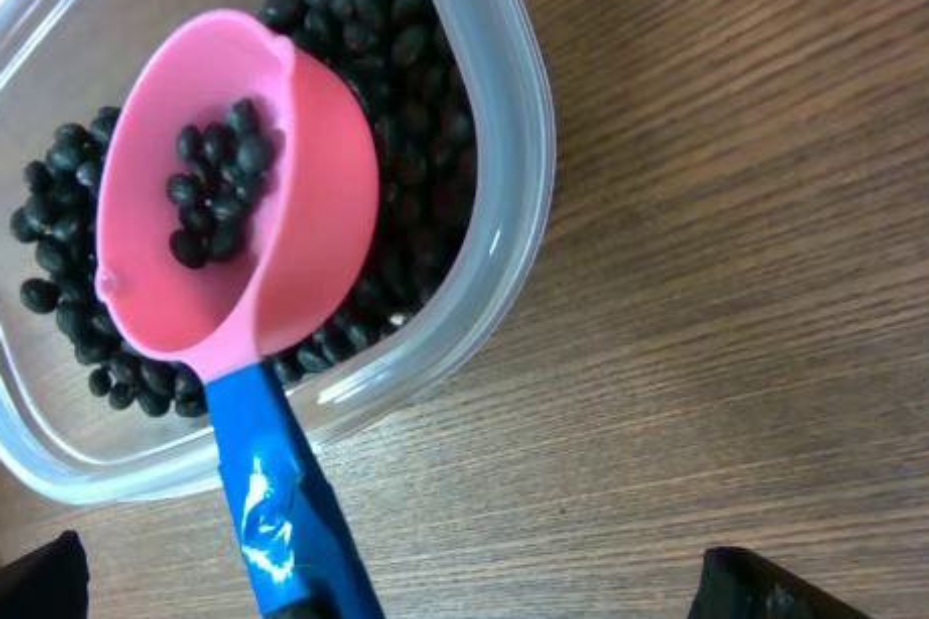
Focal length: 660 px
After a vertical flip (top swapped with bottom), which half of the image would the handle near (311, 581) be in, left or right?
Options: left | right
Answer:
left
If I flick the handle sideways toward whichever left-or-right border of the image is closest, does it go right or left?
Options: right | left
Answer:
left
